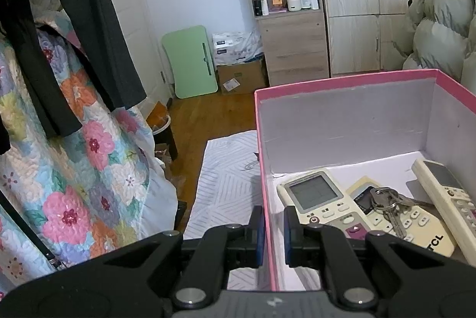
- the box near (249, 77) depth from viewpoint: 2.11 m.
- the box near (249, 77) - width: 0.24 m.
